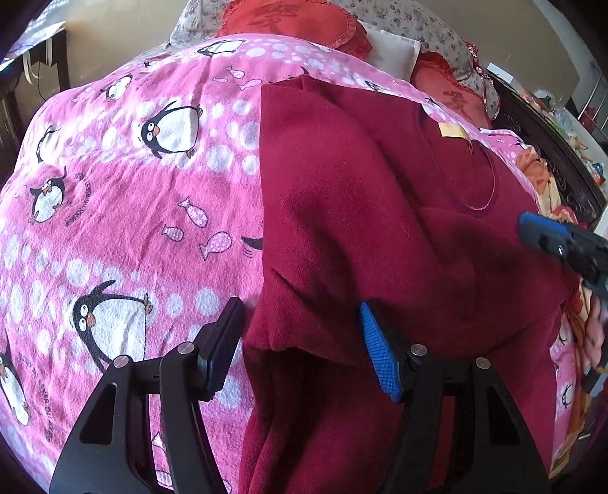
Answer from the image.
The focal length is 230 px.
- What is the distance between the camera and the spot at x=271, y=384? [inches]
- about 3.6in
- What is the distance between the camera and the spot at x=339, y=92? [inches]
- about 5.8in
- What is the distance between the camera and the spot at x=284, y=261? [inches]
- about 4.1in
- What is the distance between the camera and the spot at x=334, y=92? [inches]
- about 5.8in
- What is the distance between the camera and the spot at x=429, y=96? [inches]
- about 10.7in
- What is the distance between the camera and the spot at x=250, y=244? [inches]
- about 5.3in
